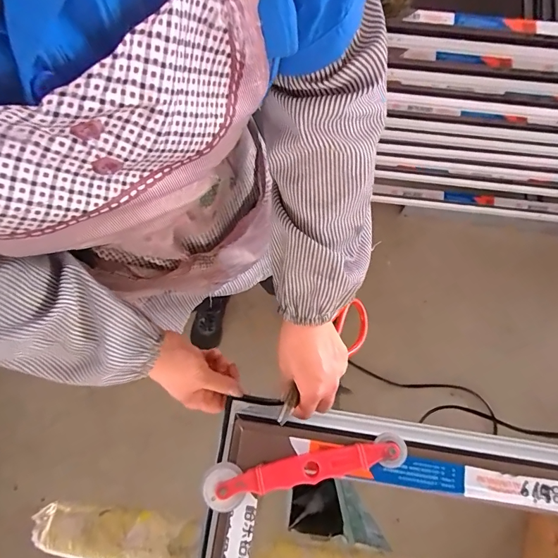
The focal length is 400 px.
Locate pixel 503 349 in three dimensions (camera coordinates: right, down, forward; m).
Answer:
(0.792, 0.250, 1.405)

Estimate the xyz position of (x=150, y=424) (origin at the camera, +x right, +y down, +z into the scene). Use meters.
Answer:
(-0.486, 0.550, 1.506)

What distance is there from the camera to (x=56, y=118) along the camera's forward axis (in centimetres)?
19.3

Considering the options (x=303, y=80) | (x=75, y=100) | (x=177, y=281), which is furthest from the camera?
(x=177, y=281)

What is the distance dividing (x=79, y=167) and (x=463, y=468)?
16.99 inches

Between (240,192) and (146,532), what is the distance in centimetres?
41.9

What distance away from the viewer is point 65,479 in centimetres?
135.1

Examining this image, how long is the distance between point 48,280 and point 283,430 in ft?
0.91

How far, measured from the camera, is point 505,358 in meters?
1.39

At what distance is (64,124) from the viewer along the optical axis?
0.20 metres

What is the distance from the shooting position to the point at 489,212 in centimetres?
139.1

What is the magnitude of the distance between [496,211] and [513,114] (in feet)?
1.56

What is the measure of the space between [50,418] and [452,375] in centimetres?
143.2

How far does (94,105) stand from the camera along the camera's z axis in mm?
199

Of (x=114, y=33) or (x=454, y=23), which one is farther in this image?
(x=454, y=23)

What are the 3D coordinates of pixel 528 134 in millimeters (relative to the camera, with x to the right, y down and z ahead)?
(640, -372, 1024)

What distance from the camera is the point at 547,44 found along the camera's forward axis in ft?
2.67

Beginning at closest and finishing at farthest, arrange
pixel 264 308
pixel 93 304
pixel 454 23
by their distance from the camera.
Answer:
pixel 93 304, pixel 454 23, pixel 264 308

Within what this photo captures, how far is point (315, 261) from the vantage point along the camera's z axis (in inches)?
15.01

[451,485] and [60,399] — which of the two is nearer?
[451,485]

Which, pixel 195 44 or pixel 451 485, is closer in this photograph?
pixel 195 44

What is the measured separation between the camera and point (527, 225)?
143.7cm

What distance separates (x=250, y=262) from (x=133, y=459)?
116.2 centimetres
